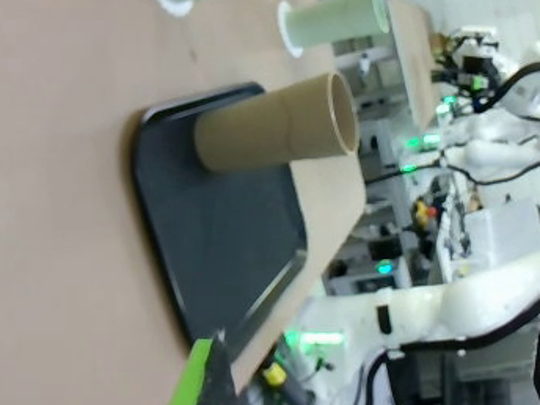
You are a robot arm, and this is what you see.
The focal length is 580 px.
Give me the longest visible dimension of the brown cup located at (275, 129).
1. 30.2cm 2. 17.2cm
2
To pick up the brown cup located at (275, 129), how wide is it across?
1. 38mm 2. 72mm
2
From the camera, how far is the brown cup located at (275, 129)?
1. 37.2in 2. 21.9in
2
